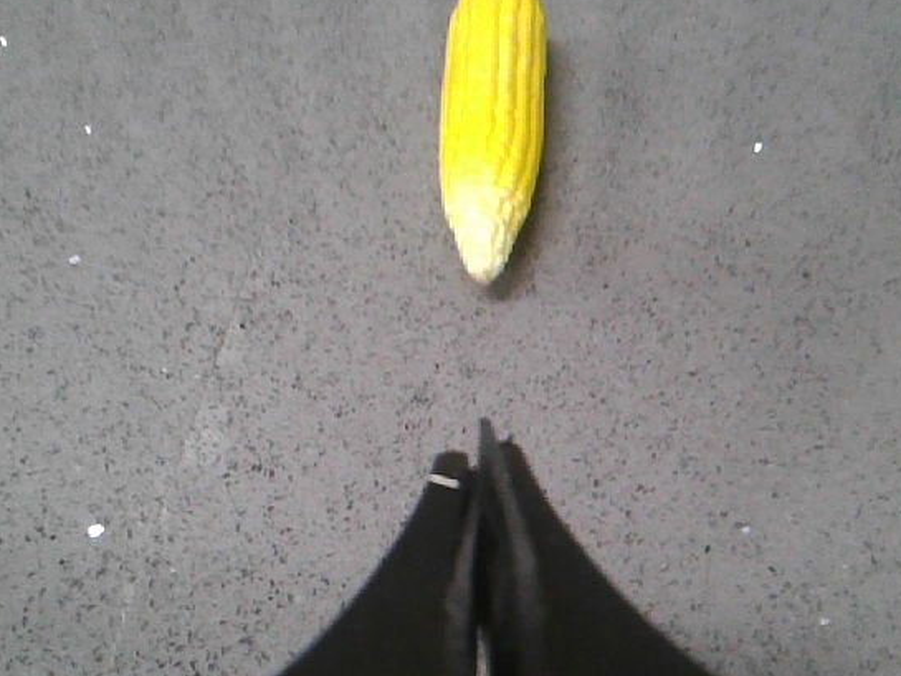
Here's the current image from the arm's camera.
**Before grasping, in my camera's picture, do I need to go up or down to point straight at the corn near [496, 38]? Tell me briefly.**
Direction: up.

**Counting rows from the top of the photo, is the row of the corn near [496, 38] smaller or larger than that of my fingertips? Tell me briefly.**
The row number is smaller for the corn near [496, 38].

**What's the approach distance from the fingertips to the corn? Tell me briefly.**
11.7 inches or so.

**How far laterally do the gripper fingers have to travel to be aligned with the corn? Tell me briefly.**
0.3 inches to the right, roughly.

